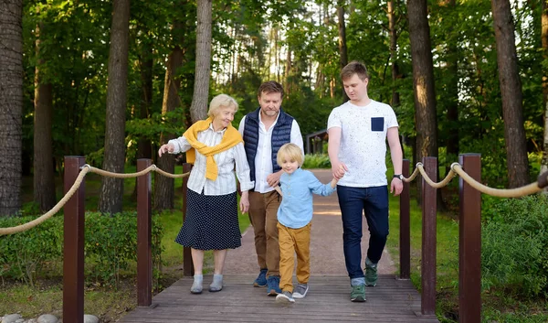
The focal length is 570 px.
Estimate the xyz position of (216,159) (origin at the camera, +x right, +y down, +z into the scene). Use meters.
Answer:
(-0.50, -0.02, 5.04)

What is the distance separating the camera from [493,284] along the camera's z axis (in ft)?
17.4

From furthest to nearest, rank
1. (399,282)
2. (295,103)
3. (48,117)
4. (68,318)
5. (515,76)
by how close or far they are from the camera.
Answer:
(295,103)
(48,117)
(515,76)
(399,282)
(68,318)

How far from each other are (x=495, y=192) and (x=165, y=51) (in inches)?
463

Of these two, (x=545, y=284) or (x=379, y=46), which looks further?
(x=379, y=46)

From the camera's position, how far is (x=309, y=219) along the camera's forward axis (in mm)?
4777

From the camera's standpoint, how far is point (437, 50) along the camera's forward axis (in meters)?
16.2

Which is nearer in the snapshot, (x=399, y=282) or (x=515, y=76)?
(x=399, y=282)

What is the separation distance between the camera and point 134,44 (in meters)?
14.3

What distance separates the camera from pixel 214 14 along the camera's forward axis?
45.4ft

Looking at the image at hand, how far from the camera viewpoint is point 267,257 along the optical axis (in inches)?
202

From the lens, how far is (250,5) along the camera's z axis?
13273 millimetres

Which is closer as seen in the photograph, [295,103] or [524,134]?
[524,134]

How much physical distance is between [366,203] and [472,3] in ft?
34.4

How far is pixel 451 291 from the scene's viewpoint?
19.8ft

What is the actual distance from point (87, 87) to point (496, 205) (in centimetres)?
1605

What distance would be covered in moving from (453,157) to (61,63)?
10.3m

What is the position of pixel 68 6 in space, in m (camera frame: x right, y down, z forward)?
(-4.40, -3.31, 12.24)

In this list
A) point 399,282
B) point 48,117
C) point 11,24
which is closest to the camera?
point 399,282

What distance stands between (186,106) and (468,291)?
37.5 ft

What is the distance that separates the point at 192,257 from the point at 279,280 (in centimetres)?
103

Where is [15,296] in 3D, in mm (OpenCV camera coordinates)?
(-2736, 1424, 6051)

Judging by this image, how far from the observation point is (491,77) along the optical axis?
1518 centimetres
